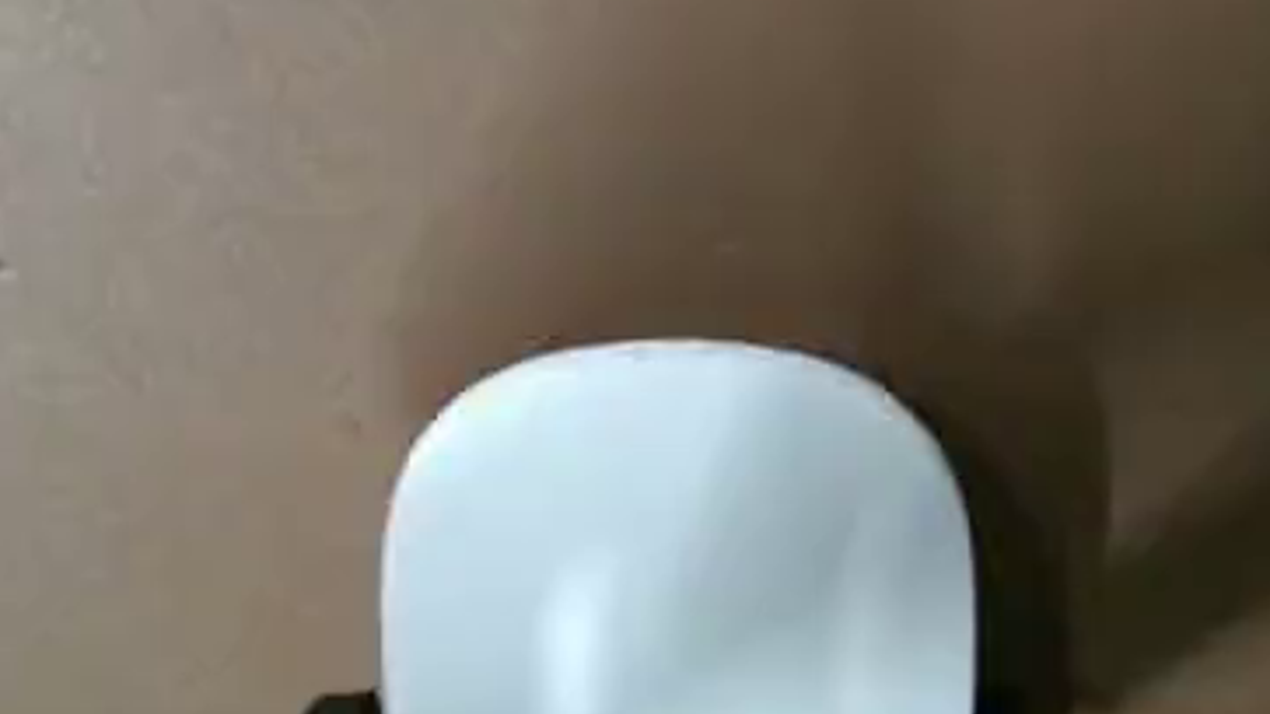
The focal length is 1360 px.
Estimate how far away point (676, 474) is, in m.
0.125
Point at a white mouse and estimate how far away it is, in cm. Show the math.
Location: (680, 638)
Edges: (386, 689), (974, 689)
Apparent span = 974 − 386 = 588 px
True span ≈ 5.8 cm
Distance = focal length × true span ÷ apparent span = 1360 × 5.8 ÷ 588 = 13.4 cm
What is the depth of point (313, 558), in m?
0.147
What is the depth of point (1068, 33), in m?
0.114
